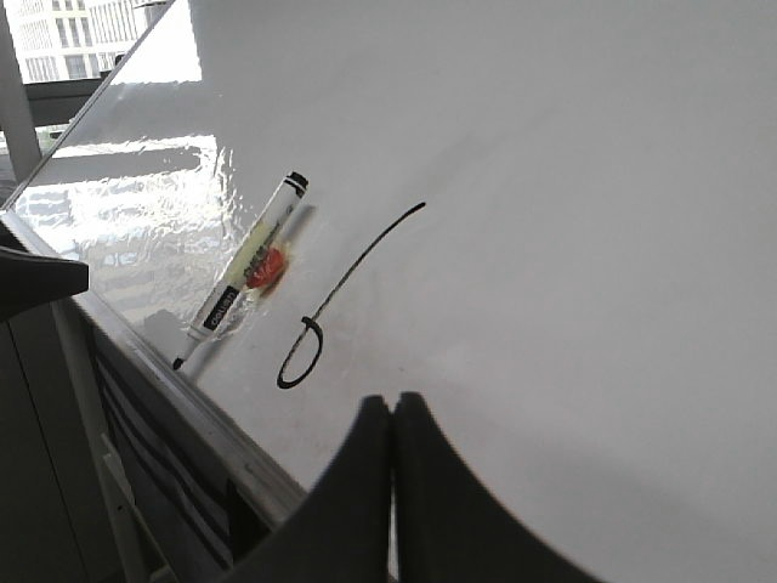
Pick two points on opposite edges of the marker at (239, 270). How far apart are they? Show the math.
Physical span ≈ 14.2 cm
Opposite edges: (177, 369), (300, 176)
Span in pixels = √((300 − 177)² + (369 − 176)²) = 229 px
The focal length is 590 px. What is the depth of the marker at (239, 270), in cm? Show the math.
Distance = focal length × physical span / span in pixels = 590 × 14.2 / 229 = 36.6 cm
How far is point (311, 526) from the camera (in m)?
0.070
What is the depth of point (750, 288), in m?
0.210
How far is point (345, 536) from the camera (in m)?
0.068
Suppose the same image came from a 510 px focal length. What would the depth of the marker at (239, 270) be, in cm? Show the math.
Distance = focal length × physical span / span in pixels = 510 × 14.2 / 229 = 31.6 cm
